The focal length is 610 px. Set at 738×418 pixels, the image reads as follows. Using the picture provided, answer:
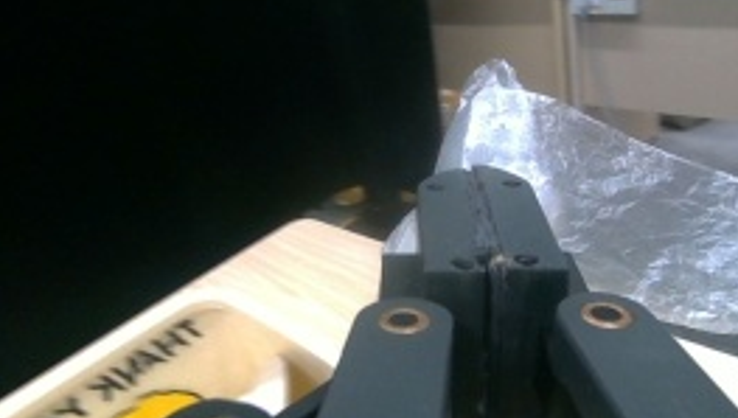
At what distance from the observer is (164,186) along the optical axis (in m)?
1.41

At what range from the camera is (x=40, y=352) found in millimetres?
1309

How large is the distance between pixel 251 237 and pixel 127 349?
1.29m

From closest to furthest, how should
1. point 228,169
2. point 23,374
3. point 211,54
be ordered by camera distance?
point 23,374, point 211,54, point 228,169

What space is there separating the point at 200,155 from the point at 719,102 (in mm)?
1255

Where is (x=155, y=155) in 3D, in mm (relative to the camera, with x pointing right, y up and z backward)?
(-470, 120, -1382)

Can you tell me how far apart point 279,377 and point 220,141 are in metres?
1.20

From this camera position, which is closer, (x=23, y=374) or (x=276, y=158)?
(x=23, y=374)

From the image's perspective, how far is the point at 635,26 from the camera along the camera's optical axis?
145.7cm

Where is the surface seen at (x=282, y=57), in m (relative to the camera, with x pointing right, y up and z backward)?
(-0.218, 0.385, -1.547)

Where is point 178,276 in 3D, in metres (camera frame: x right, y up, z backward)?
(-0.452, -0.159, -1.500)

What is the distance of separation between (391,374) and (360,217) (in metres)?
1.76

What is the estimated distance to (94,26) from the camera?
122.8cm

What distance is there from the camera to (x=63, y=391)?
0.33 m

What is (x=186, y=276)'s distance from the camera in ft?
4.99

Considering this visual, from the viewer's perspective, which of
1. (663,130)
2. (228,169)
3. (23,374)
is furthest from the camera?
(663,130)

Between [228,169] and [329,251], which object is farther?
[228,169]

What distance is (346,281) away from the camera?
615 millimetres

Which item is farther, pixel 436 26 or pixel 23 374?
pixel 436 26

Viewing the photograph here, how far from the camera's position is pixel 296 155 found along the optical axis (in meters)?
1.66

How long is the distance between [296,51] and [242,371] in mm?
1286

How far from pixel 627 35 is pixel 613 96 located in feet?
0.60

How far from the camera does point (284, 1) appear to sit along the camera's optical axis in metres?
1.51
